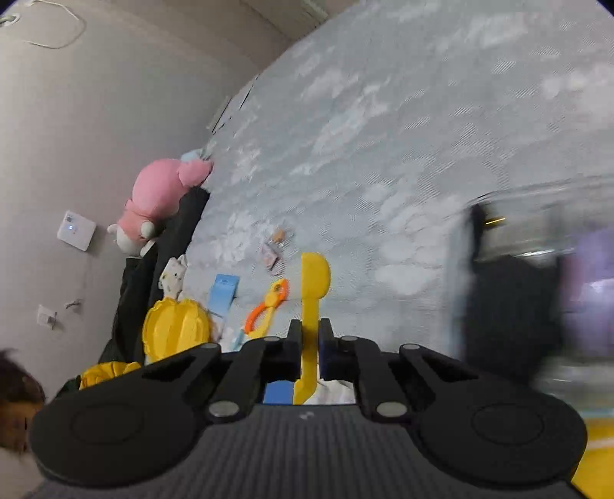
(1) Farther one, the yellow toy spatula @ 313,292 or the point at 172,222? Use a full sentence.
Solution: From the camera's viewpoint, the farther of the yellow toy spatula @ 313,292 and the point at 172,222 is the point at 172,222.
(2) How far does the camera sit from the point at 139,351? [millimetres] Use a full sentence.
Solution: The point at 139,351 appears at a camera distance of 679 millimetres.
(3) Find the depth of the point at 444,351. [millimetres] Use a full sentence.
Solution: From where the picture was taken, the point at 444,351 is about 194 millimetres away.
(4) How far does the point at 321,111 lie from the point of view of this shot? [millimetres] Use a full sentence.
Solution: The distance between the lens and the point at 321,111 is 505 millimetres.
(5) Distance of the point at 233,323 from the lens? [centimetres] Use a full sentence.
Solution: The camera is separated from the point at 233,323 by 42.1 centimetres.
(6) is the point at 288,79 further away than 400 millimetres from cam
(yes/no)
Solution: yes
